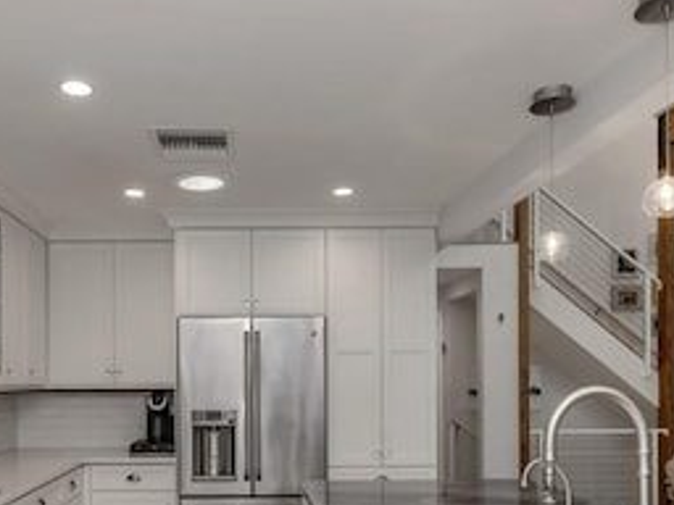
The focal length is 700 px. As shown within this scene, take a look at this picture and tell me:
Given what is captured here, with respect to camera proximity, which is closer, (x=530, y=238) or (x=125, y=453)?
(x=125, y=453)

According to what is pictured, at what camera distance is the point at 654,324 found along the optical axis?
6258mm

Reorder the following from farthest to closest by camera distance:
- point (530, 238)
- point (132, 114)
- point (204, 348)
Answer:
point (530, 238) → point (204, 348) → point (132, 114)

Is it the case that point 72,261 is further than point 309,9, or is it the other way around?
point 72,261

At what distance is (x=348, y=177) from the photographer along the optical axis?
3819mm

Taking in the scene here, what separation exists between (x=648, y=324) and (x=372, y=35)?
476cm

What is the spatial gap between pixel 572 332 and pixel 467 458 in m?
1.62

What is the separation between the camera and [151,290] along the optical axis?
474cm

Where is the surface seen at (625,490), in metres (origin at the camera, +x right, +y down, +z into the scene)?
(2.83, 2.35, 6.56)

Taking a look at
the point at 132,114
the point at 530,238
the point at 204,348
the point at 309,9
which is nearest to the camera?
the point at 309,9

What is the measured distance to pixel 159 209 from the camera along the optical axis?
4.32 meters

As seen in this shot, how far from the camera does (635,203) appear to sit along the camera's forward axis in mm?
7776

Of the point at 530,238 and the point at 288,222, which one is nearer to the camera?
the point at 288,222

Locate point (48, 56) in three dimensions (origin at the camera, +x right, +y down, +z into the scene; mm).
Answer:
(-940, -605, 2435)

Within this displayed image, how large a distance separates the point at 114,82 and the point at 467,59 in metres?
1.23

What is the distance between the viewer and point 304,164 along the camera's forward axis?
3583 millimetres

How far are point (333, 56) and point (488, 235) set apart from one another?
166 inches

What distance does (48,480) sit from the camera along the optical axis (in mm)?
3390

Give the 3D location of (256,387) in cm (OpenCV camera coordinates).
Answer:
(-48, 83, 411)

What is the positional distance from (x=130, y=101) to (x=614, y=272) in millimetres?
5731

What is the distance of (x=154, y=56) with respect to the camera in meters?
2.45

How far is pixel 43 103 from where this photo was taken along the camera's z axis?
9.22ft

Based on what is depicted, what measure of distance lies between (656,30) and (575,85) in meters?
0.45
